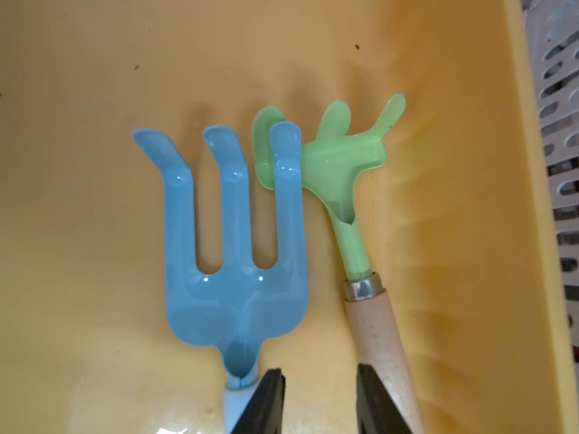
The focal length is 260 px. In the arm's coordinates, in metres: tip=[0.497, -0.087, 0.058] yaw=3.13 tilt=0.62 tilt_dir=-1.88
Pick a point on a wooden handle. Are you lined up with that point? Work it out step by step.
Wooden handle: at (370, 314)
Spot straight below the gripper: (304, 346)
Gap right in the picture ≈ 0.029 m
Gap up in the picture ≈ 0.016 m
Picture right, in the arm's axes = (cos(yaw), sin(yaw)) = (cos(3.13), sin(3.13)) = (-1.000, 0.012)
Picture up, in the arm's axes = (-sin(yaw), cos(yaw)) = (-0.012, -1.000)
Move = gap right × picture right + gap up × picture up = 0.029 × (-1.000, 0.012) + 0.016 × (-0.012, -1.000) = (-0.029, -0.016) m
New position = tip + move = (0.497, -0.087) + (-0.029, -0.016) = (0.468, -0.103) m
Distance to move = √((-0.029)² + (-0.016)²) = 0.033 m
Lined up (within 0.02 m)? 0.033 ≥ 0.02, so no
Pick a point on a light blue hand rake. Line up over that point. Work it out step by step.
Light blue hand rake: at (232, 308)
Spot straight below the gripper: (304, 346)
Gap right in the picture ≈ -0.036 m
Gap up in the picture ≈ 0.021 m
Picture right, in the arm's axes = (cos(yaw), sin(yaw)) = (cos(3.13), sin(3.13)) = (-1.000, 0.012)
Picture up, in the arm's axes = (-sin(yaw), cos(yaw)) = (-0.012, -1.000)
Move = gap right × picture right + gap up × picture up = -0.036 × (-1.000, 0.012) + 0.021 × (-0.012, -1.000) = (0.036, -0.021) m
New position = tip + move = (0.497, -0.087) + (0.036, -0.021) = (0.533, -0.108) m
Distance to move = √(0.036² + (-0.021)²) = 0.042 m
Lined up already (within 0.02 m)? 0.042 ≥ 0.02, so no
